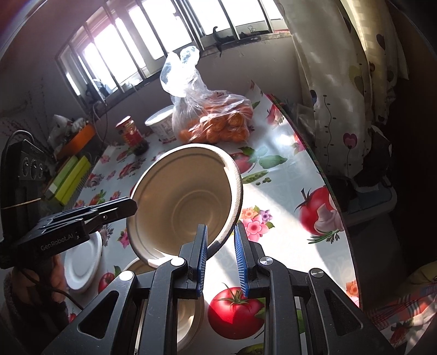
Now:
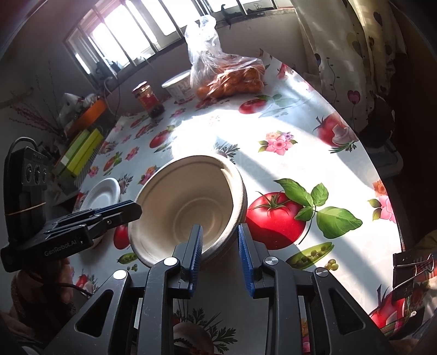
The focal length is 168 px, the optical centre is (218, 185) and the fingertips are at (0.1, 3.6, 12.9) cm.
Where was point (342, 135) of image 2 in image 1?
[326, 220]
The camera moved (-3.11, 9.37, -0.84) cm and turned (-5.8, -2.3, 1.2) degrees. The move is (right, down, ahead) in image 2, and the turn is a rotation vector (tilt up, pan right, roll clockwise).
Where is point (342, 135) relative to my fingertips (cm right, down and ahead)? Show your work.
Match in image 1: (326, 220)
Lens distortion: too large to triangulate
Depth: about 18.2 cm
Right of the camera: about 17.4 cm
Down from the camera: about -7.0 cm
From the fingertips = (right, down, depth) - fingertips = (17.4, -7.0, 18.2) - (0.1, 3.6, 12.9) = (17.3, -10.6, 5.3) cm
Between the fingers? no
